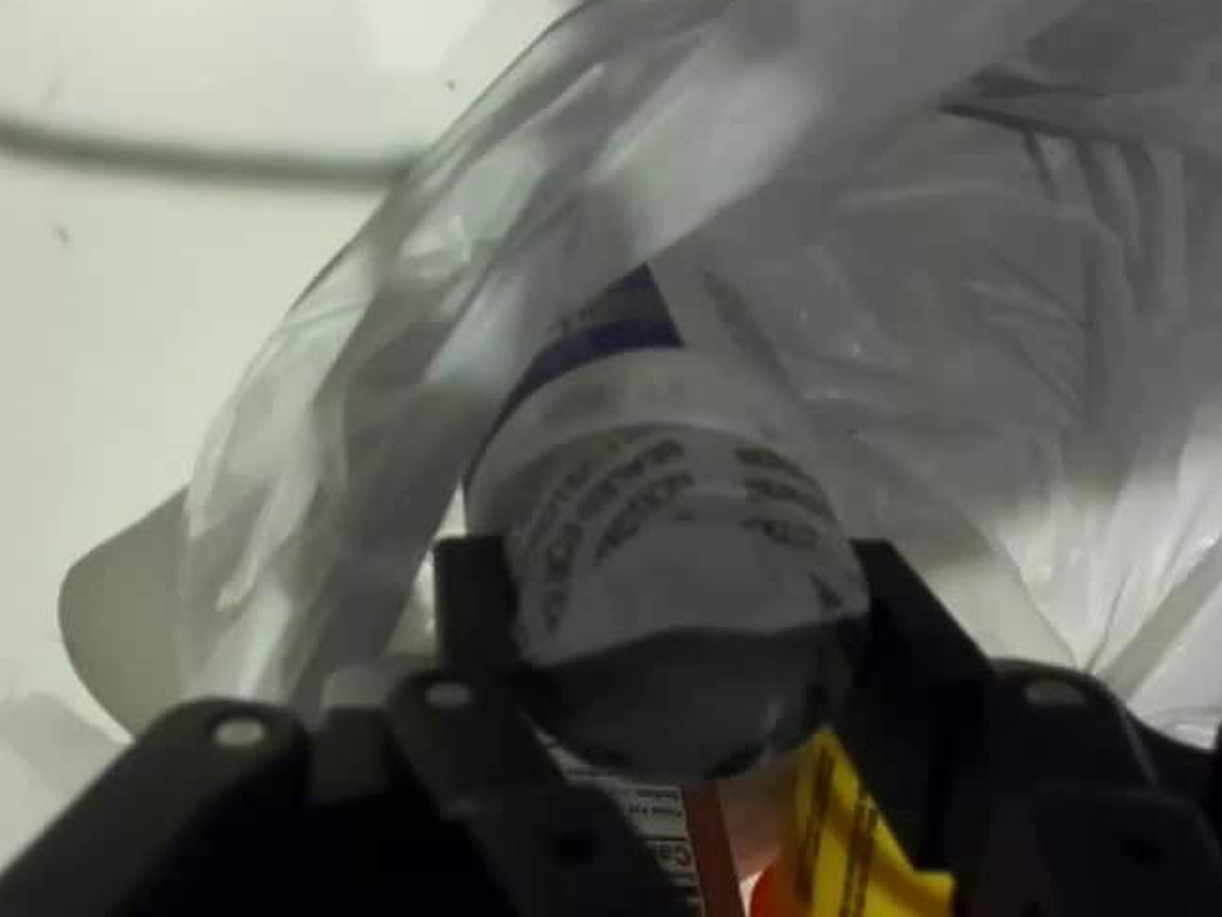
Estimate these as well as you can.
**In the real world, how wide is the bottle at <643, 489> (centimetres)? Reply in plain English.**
The span of the bottle at <643, 489> from edge to edge is 3.4 cm.

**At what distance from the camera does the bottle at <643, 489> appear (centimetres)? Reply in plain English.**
Looking through the camera, the bottle at <643, 489> is about 14.3 cm away.

